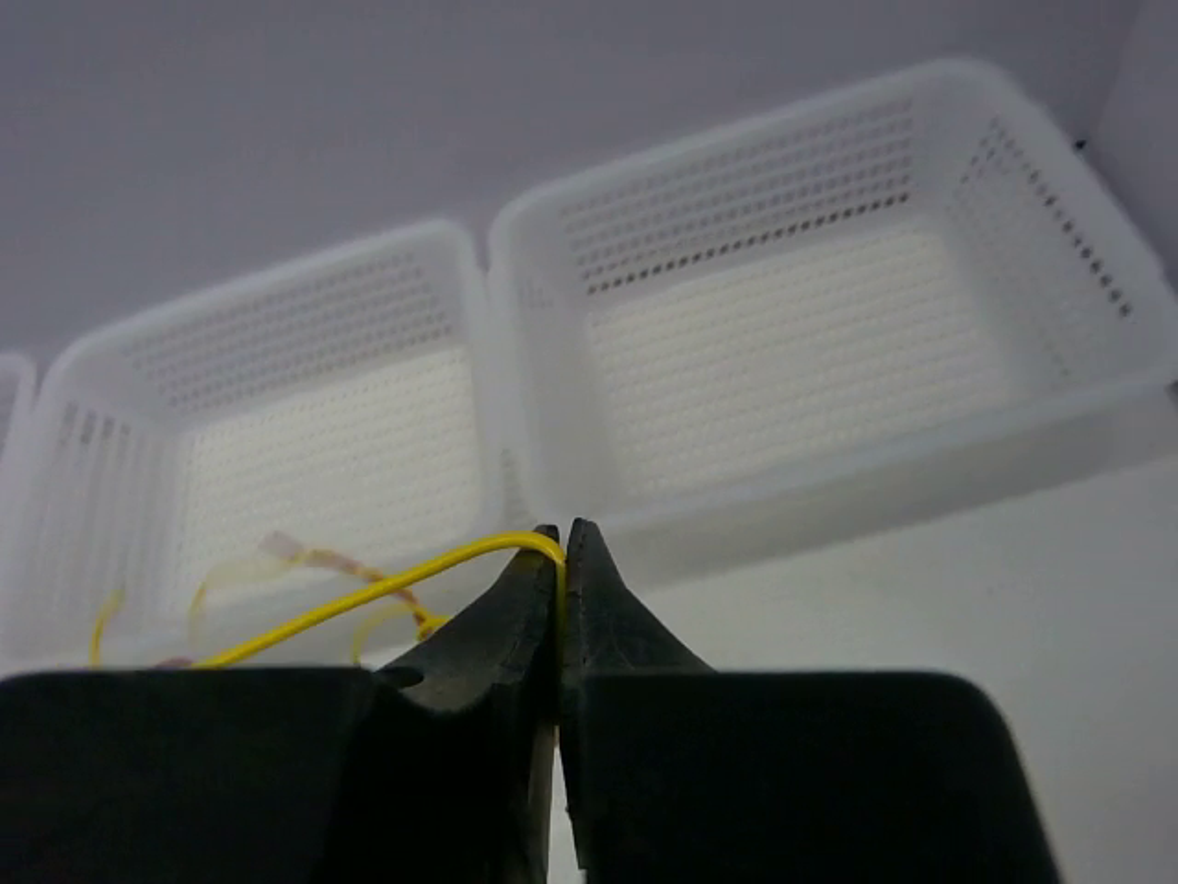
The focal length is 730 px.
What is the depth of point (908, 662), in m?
0.404
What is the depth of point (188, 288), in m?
0.537
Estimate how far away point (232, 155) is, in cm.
45.3
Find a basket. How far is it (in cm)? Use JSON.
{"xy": [873, 275], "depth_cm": 52.1}
